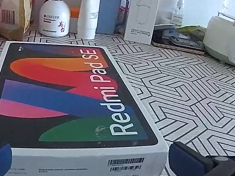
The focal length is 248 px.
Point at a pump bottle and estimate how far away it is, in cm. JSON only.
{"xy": [54, 15], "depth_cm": 55.6}
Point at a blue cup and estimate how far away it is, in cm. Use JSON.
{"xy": [111, 15], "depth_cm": 63.4}
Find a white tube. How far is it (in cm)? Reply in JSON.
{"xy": [91, 1], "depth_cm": 55.6}
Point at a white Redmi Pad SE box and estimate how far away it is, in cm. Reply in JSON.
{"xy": [67, 107], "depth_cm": 25.3}
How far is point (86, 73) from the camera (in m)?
0.331
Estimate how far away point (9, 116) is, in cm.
22.6
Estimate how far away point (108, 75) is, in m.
0.334
